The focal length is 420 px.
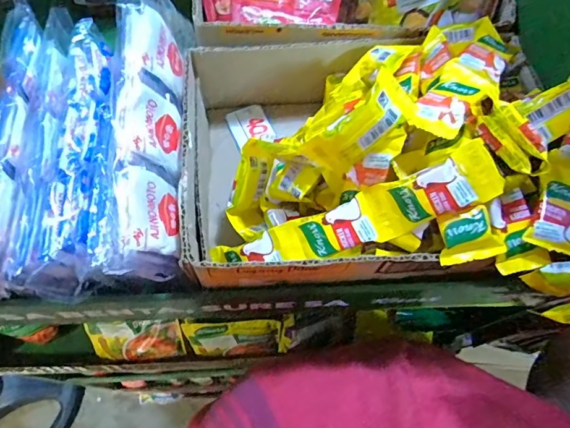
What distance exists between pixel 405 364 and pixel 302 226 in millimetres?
138

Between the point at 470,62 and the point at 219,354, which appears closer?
the point at 470,62

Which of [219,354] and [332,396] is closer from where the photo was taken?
[332,396]

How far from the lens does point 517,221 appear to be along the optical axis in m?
0.26

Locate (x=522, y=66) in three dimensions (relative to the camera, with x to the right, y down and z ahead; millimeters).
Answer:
(192, -119, 342)

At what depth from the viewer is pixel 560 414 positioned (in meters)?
0.28

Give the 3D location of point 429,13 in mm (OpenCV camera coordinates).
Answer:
(125, -173, 366)

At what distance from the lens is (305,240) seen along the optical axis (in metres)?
0.29

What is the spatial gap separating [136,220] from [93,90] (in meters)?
0.13

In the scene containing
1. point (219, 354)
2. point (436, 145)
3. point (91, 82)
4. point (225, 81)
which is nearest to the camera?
point (436, 145)

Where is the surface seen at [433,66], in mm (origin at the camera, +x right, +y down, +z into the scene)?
(110, -109, 314)

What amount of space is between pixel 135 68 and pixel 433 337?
0.39m

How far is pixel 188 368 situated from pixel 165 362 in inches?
1.20

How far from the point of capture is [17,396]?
1231mm

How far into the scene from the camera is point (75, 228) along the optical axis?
0.27 m

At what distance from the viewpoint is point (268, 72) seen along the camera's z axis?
0.36m

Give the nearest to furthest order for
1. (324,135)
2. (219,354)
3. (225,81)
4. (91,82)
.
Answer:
1. (324,135)
2. (91,82)
3. (225,81)
4. (219,354)

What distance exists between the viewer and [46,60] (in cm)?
32.2

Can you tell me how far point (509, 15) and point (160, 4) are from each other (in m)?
0.29

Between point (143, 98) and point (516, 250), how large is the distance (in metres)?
0.26

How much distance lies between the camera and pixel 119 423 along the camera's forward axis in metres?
1.28

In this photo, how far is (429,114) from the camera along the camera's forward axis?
0.891 ft

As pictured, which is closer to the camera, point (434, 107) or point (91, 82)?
point (434, 107)
